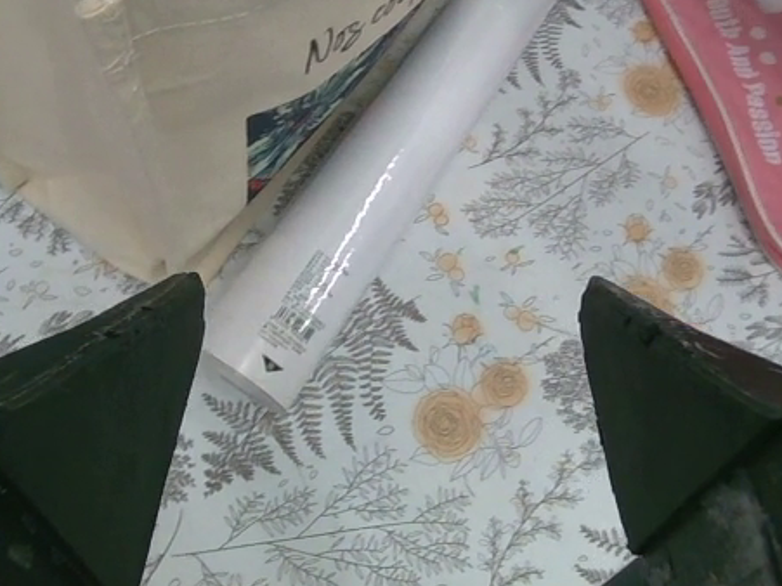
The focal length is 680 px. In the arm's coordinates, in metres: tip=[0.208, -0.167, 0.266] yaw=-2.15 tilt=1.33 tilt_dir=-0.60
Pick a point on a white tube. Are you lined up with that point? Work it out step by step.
White tube: pixel (292, 300)
Going straight down, the gripper lands at: (346, 441)
Error right in the picture ≈ -0.033 m
Error up in the picture ≈ 0.061 m
Picture right, in the arm's axes = (cos(yaw), sin(yaw)) = (cos(-2.15), sin(-2.15)) = (-0.547, -0.837)
Picture up, in the arm's axes = (-sin(yaw), cos(yaw)) = (0.837, -0.547)
Move = error right × picture right + error up × picture up = -0.033 × (-0.547, -0.837) + 0.061 × (0.837, -0.547) = (0.069, -0.006) m
Goal = tip + move = (0.208, -0.167) + (0.069, -0.006) = (0.277, -0.173) m
Distance to move = √(0.069² + (-0.006)²) = 0.069 m
Lined up (within 0.02 m)? 0.069 ≥ 0.02, so no
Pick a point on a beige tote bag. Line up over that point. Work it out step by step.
Beige tote bag: pixel (125, 89)
Going straight down, the gripper lands at: (346, 441)
Error right in the picture ≈ -0.083 m
Error up in the picture ≈ 0.081 m
Picture right, in the arm's axes = (cos(yaw), sin(yaw)) = (cos(-2.15), sin(-2.15)) = (-0.547, -0.837)
Picture up, in the arm's axes = (-sin(yaw), cos(yaw)) = (0.837, -0.547)
Move = error right × picture right + error up × picture up = -0.083 × (-0.547, -0.837) + 0.081 × (0.837, -0.547) = (0.113, 0.025) m
Goal = tip + move = (0.208, -0.167) + (0.113, 0.025) = (0.321, -0.142) m
Distance to move = √(0.113² + 0.025²) = 0.116 m
Lined up already (within 0.02 m)? 0.116 ≥ 0.02, so no
